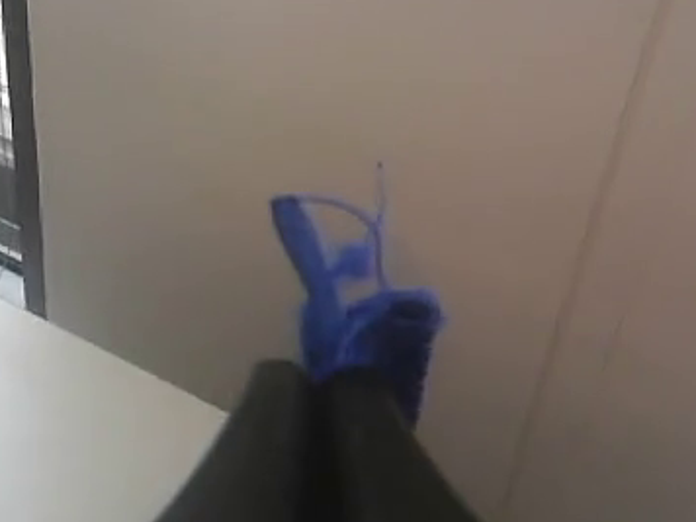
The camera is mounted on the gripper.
Straight-line distance, the surface at (521, 42) to the wall at (278, 47): 30 centimetres.
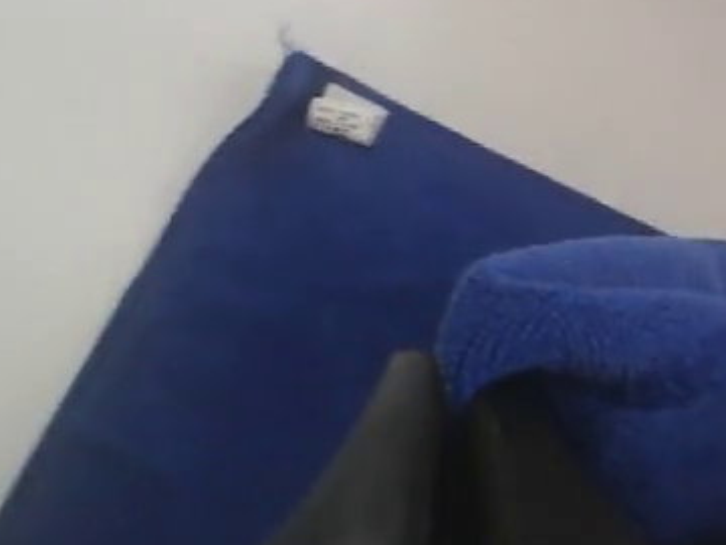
Straight-line distance, the surface at (416, 305) to the label at (345, 118): 8 centimetres.
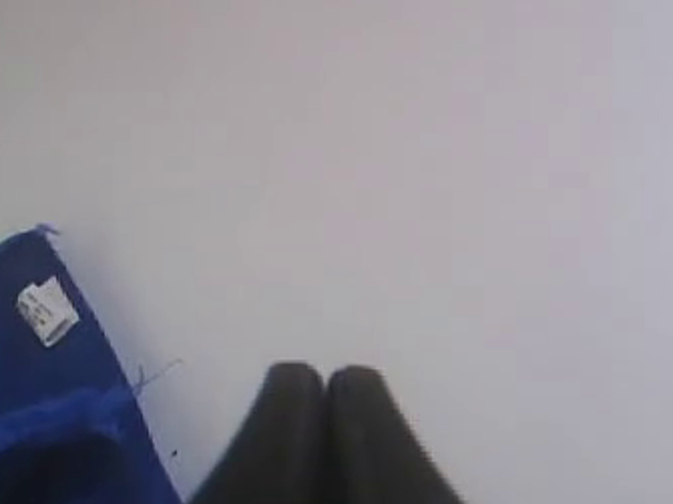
Straight-line distance, the surface at (300, 41) to the surface at (428, 237): 14 centimetres.
